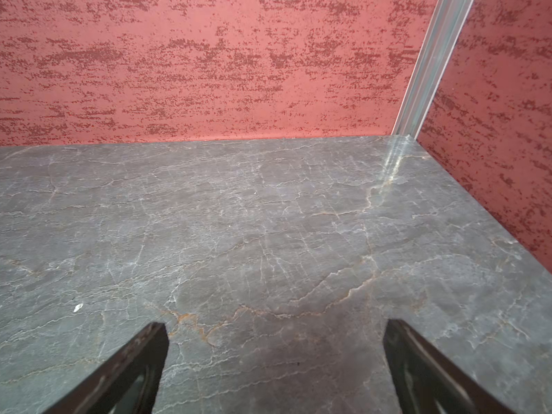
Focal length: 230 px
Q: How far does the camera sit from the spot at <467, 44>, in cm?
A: 33.7 centimetres
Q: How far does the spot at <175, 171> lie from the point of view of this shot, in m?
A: 0.345 metres
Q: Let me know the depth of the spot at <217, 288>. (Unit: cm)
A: 21.9 centimetres
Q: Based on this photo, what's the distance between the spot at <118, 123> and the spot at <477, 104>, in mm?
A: 574 millimetres
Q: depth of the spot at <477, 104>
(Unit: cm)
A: 33.0 centimetres
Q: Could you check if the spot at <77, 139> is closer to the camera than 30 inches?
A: yes
